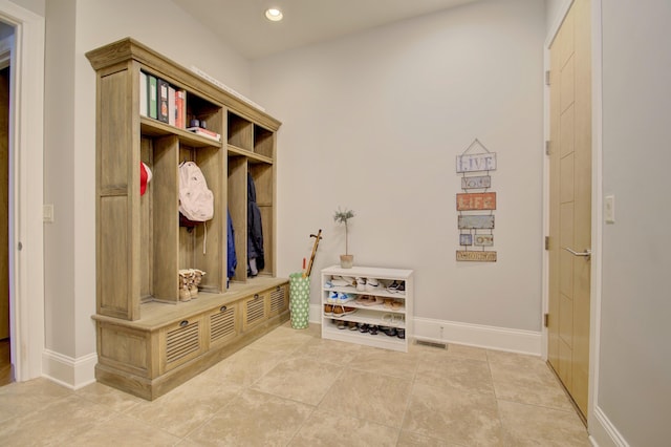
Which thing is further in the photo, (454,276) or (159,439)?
(454,276)

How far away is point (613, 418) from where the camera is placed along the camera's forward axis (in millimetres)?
1306

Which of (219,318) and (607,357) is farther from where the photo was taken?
(219,318)

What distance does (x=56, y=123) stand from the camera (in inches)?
79.8

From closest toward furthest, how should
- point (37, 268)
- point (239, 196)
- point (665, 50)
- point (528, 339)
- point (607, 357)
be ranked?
1. point (665, 50)
2. point (607, 357)
3. point (37, 268)
4. point (528, 339)
5. point (239, 196)

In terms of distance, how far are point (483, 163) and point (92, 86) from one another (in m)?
3.02

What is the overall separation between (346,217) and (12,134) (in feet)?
8.40

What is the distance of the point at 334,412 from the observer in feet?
5.61

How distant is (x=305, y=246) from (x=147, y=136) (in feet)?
5.78

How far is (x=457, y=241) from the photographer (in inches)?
106

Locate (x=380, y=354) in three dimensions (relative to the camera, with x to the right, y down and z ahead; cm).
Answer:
(37, 108, 247)

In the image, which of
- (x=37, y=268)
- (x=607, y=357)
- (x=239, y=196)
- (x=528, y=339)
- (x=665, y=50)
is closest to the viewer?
(x=665, y=50)

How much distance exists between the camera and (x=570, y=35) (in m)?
1.91

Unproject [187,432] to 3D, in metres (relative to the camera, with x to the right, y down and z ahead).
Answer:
(-0.76, 1.08, 1.54)

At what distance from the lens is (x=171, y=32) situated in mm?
2662

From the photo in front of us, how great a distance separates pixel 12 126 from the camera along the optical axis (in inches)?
80.2

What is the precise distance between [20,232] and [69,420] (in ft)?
4.19

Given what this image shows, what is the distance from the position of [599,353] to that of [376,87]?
2.65 metres

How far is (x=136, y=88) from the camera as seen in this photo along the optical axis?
1.91 m

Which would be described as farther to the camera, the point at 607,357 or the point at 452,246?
the point at 452,246

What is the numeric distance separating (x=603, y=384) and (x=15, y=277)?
11.5 ft

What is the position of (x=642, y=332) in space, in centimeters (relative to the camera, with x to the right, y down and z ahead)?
(116, 41, 113)

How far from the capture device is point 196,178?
2.56 meters
